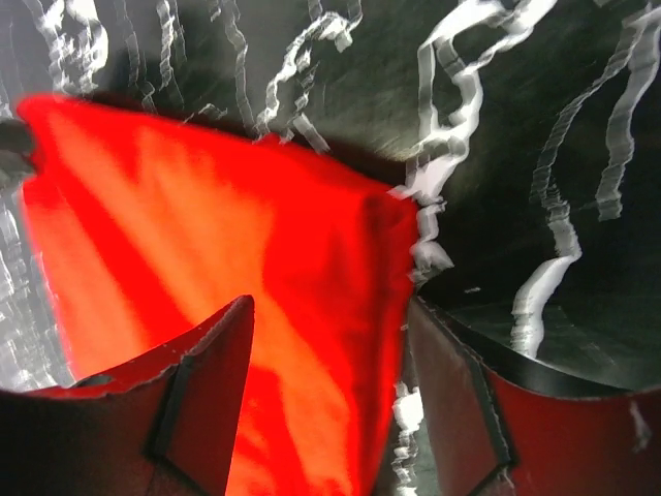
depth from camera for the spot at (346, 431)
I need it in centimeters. Maybe 16.2 cm.
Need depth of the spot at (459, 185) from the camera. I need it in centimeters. That's 12.9 cm.
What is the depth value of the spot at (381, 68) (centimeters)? About 13.0 cm from the camera.
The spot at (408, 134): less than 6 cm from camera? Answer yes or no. No
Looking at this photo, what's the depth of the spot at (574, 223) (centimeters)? Maybe 11.5 cm.
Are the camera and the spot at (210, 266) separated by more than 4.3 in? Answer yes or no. Yes
